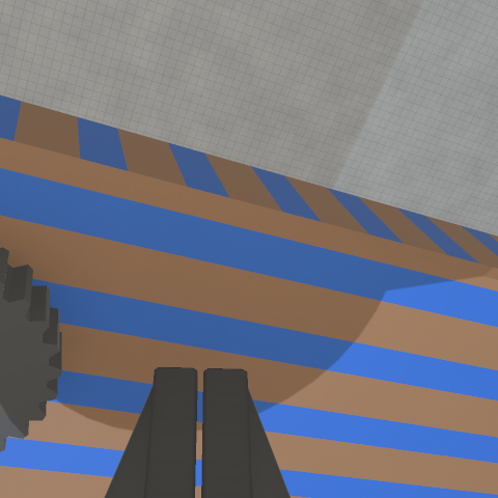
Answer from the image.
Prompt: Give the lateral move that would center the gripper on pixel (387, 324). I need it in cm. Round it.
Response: Right by 4cm.

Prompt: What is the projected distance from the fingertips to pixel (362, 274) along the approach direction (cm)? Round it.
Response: 3cm.

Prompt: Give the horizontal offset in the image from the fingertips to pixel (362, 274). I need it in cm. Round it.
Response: Right by 3cm.

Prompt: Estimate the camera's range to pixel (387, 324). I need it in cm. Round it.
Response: 14cm.

